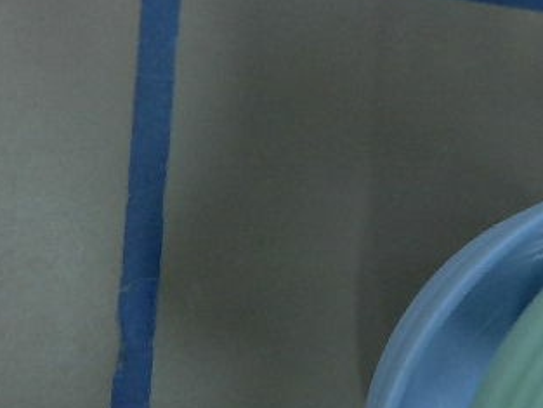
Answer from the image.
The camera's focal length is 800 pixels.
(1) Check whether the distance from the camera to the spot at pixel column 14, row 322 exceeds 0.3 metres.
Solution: no
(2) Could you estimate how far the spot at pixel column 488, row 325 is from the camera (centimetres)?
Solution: 22.4 centimetres
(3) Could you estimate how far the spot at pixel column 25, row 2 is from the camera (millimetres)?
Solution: 216 millimetres
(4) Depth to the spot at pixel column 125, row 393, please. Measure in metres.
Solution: 0.228 metres
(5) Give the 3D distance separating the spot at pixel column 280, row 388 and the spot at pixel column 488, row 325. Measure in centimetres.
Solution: 6.3 centimetres
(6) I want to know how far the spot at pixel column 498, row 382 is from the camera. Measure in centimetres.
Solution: 12.5 centimetres
